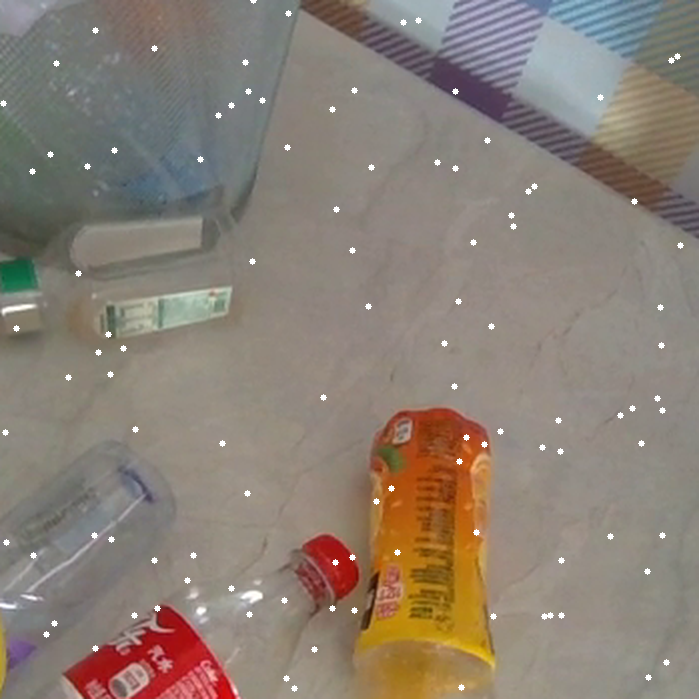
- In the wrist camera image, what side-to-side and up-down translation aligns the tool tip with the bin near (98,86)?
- Left by 144 mm and up by 8 mm
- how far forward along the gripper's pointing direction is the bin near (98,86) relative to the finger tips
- About 337 mm
